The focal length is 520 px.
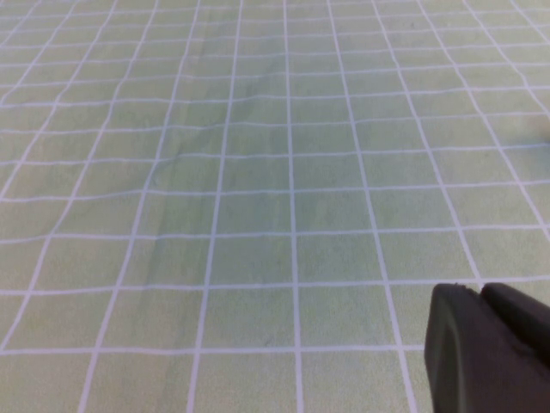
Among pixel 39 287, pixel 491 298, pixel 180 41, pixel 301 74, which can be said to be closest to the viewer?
pixel 491 298

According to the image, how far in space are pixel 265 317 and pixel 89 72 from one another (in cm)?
32.5

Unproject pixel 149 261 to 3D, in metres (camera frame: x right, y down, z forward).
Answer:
(-0.070, 0.027, 0.298)

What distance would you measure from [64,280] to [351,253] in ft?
0.526

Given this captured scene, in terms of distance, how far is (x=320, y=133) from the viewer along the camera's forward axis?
38.9 centimetres

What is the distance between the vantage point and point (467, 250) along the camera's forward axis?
0.292 meters

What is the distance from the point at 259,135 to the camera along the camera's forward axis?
39.0 centimetres

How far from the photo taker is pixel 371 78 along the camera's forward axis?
0.448 meters

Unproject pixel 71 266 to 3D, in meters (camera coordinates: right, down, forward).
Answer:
(-0.114, 0.030, 0.297)

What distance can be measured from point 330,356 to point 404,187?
137mm

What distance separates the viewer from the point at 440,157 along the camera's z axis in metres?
0.358

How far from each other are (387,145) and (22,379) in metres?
0.268

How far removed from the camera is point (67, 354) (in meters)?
0.254

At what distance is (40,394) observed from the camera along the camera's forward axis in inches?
9.37

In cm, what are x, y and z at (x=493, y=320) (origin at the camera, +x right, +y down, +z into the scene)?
(4.0, 1.9, 9.3)

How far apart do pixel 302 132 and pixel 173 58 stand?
17.8cm

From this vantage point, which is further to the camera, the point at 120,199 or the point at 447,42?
the point at 447,42

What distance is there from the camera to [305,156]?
36.8cm

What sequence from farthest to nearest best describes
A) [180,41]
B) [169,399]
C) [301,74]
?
[180,41] → [301,74] → [169,399]

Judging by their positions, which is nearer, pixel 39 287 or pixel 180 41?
pixel 39 287

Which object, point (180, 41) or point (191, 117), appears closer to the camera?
point (191, 117)

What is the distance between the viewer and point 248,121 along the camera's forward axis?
1.331 ft
